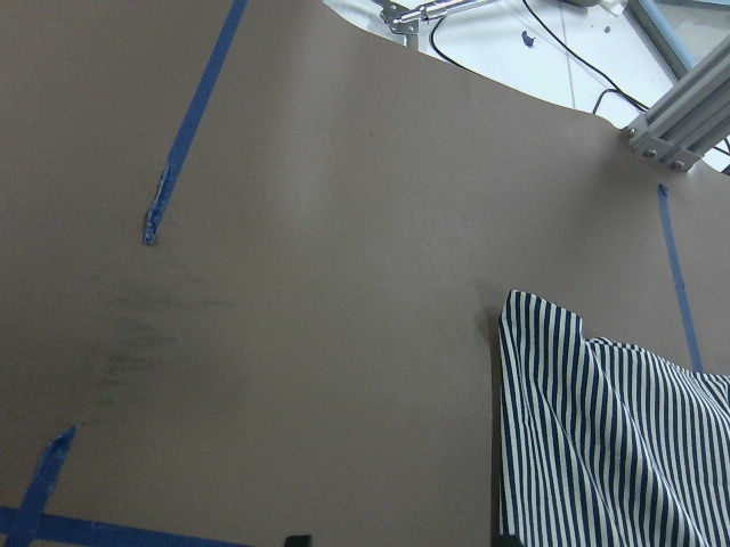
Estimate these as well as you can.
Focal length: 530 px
<question>Is the camera closer to the surface at x=272, y=362 than to the surface at x=649, y=103?
1: No
2: Yes</question>
<answer>2</answer>
<question>I want to know how far the surface at x=253, y=106 is from the camera.
1: 0.200 metres
2: 0.372 metres
3: 1.294 metres
4: 0.694 metres</question>
<answer>2</answer>
<question>How far is the surface at x=427, y=111 from where the picture was taken?
1: 0.432 metres
2: 0.247 metres</question>
<answer>1</answer>
<question>Which is further off, the surface at x=577, y=362 or the surface at x=164, y=468?
1: the surface at x=164, y=468
2: the surface at x=577, y=362</question>
<answer>2</answer>
<question>what's the real distance the surface at x=649, y=103 to the surface at x=272, y=362
1: 1.454 metres
2: 1.026 metres
3: 0.724 metres</question>
<answer>3</answer>
<question>Find the distance between the surface at x=123, y=384 and the camera.
1: 0.137 metres
2: 0.261 metres</question>
<answer>2</answer>
